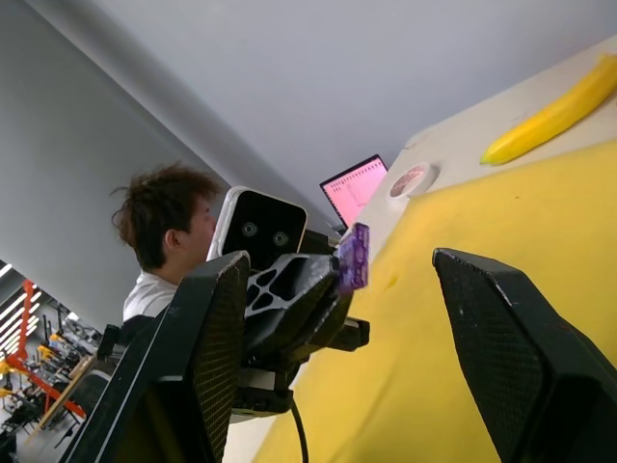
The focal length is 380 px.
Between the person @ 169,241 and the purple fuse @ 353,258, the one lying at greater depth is the person.
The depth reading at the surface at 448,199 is 522 mm.
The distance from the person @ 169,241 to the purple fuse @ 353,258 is 871 mm.
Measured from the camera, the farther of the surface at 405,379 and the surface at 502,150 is the surface at 502,150.
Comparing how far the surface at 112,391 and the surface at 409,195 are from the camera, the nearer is the surface at 112,391.
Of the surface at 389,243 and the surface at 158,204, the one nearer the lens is the surface at 389,243.
